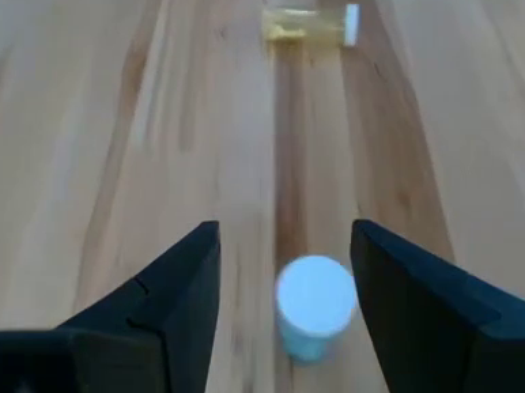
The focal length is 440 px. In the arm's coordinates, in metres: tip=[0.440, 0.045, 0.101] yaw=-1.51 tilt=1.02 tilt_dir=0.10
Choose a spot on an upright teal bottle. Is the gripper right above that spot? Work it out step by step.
Upright teal bottle: at (313, 306)
Where the gripper would land: (290, 304)
Offset right in the picture: about 0.007 m
Offset up in the picture: about 0.000 m
Picture right, in the arm's axes = (cos(yaw), sin(yaw)) = (cos(-1.51), sin(-1.51)) = (0.061, -0.998)
Picture up, in the arm's axes = (-sin(yaw), cos(yaw)) = (0.998, 0.061)
Move = offset right * picture right + offset up * picture up = 0.007 * (0.061, -0.998) + 0.000 * (0.998, 0.061) = (0.000, -0.007) m
Target = tip + move = (0.440, 0.045) + (0.000, -0.007) = (0.440, 0.038) m
Length of the move = sqrt(0.000^2 + (-0.007)^2) = 0.007 m
Lined up (within 0.02 m)? 0.007 < 0.02, so yes
